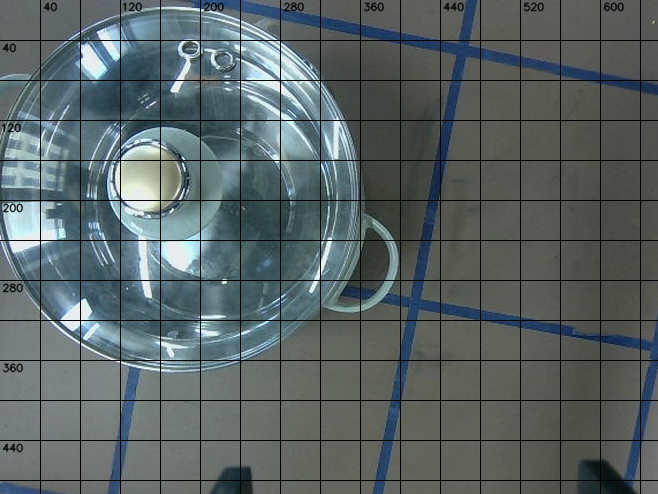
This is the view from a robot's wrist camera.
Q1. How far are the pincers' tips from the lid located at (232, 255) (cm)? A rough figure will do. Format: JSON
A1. {"result_cm": 32}

